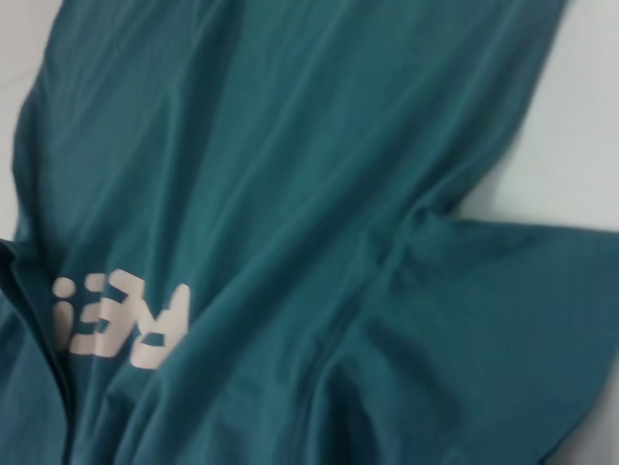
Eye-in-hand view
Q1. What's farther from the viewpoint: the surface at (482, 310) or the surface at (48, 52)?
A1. surface at (48, 52)

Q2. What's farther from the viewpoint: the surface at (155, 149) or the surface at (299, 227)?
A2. surface at (155, 149)

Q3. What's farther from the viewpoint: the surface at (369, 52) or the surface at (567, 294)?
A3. surface at (369, 52)

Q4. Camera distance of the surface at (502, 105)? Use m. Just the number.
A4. 0.247

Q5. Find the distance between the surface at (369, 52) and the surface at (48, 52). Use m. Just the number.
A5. 0.408

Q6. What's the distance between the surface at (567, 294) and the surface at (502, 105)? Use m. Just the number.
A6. 0.085

